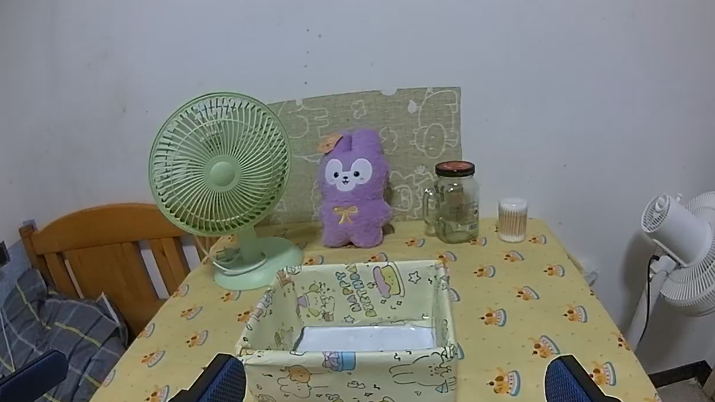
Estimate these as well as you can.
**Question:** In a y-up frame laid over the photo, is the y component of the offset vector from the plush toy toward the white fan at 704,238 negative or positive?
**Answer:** Negative

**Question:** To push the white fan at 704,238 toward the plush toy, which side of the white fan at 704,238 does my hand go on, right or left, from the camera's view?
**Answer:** Right

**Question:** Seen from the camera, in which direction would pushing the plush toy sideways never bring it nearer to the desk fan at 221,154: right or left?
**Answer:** Right

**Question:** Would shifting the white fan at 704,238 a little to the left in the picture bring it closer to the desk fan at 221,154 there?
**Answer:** Yes

